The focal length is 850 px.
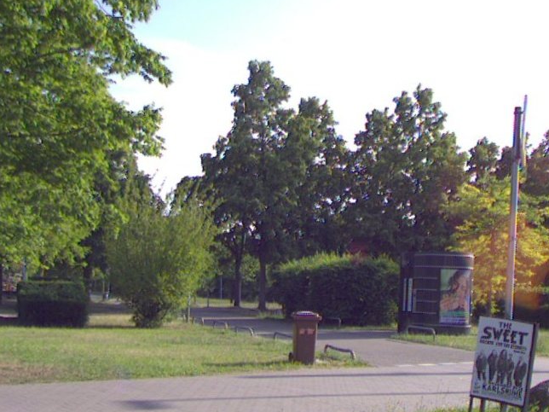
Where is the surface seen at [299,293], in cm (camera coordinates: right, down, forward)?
(104, 354, 3580)

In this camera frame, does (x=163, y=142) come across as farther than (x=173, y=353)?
No

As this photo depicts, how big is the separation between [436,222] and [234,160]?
41.2ft

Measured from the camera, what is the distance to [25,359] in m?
13.7

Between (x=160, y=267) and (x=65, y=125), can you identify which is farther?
(x=160, y=267)

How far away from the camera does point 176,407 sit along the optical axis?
9178 mm

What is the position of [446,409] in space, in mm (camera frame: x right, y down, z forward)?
(1963, 2245, 9605)

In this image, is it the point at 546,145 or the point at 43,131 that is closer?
the point at 43,131

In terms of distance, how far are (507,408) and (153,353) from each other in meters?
8.08

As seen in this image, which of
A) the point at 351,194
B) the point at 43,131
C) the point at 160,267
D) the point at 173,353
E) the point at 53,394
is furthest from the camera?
the point at 351,194

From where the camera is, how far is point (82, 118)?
38.5ft

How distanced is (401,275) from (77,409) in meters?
21.7

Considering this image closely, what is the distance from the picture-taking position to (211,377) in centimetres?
1195

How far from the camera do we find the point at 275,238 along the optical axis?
47.2m

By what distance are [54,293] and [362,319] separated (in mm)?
11861

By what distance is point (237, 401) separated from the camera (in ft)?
32.3

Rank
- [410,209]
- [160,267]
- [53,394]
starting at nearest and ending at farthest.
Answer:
[53,394] < [160,267] < [410,209]

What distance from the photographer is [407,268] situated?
29015 mm

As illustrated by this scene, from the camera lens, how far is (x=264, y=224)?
4949 cm

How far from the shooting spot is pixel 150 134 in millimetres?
14110

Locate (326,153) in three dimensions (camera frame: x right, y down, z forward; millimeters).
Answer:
(3282, -3186, 55518)

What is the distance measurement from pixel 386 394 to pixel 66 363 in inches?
201

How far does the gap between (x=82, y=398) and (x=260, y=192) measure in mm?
36269
